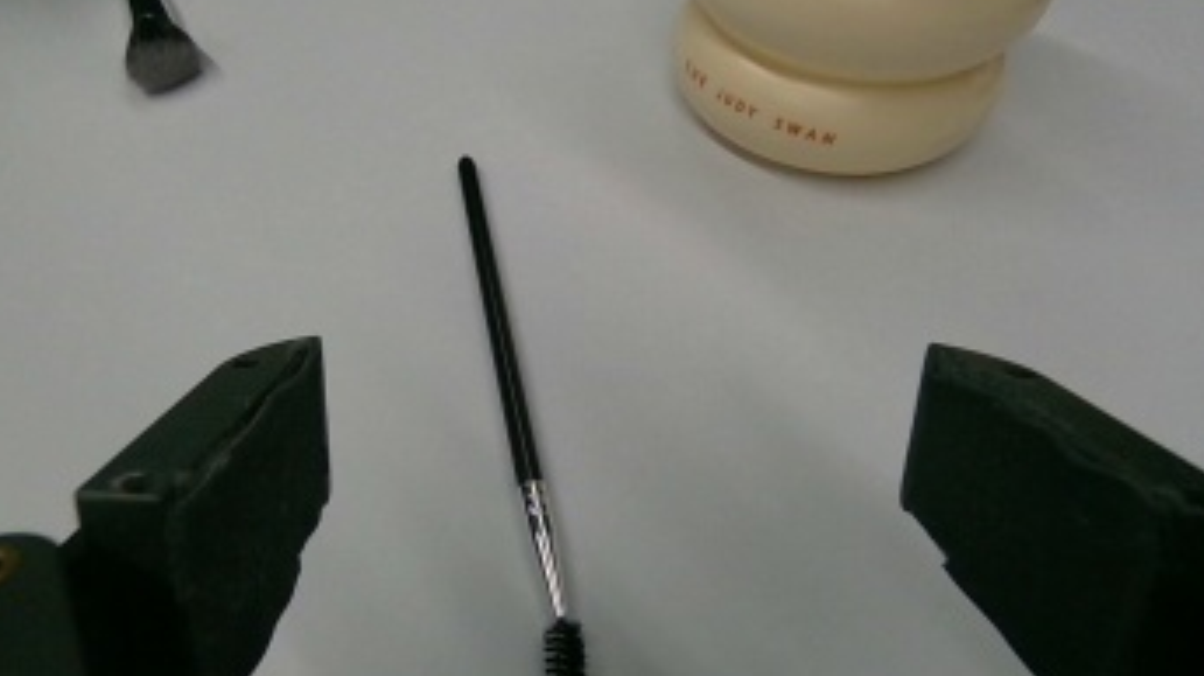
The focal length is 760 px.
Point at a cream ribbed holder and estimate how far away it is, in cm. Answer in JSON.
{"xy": [866, 5], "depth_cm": 18.5}
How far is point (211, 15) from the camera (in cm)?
30.5
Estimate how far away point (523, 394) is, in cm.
18.7
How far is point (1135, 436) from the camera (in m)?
0.073
